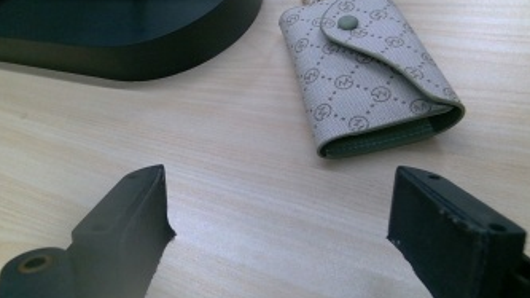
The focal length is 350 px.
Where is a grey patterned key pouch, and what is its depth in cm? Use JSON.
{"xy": [382, 102], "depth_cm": 15.5}
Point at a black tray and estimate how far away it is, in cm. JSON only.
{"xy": [115, 26], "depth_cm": 27.4}
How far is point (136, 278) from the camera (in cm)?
7.7
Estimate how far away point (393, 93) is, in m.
0.15
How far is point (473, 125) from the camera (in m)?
0.16
